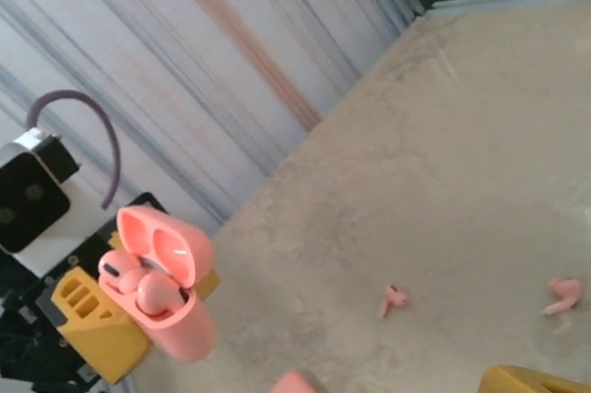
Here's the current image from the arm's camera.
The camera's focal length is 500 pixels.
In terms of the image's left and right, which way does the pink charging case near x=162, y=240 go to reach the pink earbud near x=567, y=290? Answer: right
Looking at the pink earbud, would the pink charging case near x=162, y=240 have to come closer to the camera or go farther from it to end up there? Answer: farther
